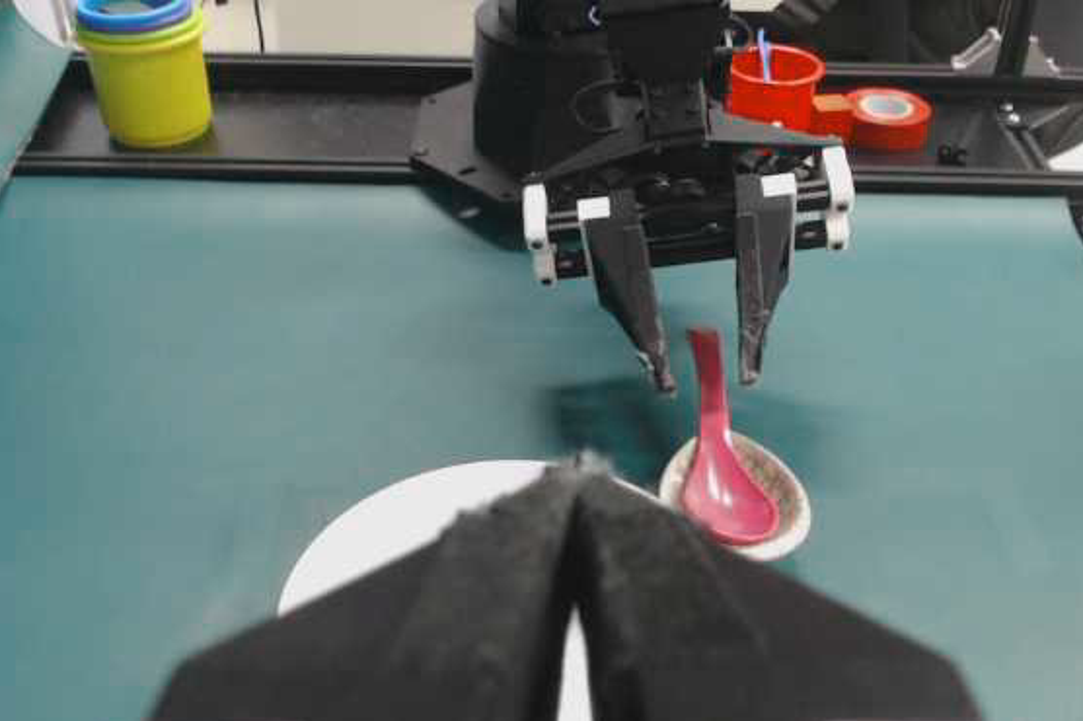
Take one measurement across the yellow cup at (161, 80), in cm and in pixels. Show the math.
Physical size ≈ 6.7 cm
Endpoints: (96, 92), (205, 72)
Size in pixels = √((205 − 96)² + (92 − 72)²) = 111 px
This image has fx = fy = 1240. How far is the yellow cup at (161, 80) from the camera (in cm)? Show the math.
Distance = focal length × physical size ÷ size in pixels = 1240 × 6.7 ÷ 111 = 74.8 cm
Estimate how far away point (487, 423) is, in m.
0.572
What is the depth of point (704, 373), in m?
0.515
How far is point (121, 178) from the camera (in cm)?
74.5
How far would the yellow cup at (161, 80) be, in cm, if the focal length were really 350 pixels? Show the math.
Distance = focal length × physical size ÷ size in pixels = 350 × 6.7 ÷ 111 = 21.1 cm
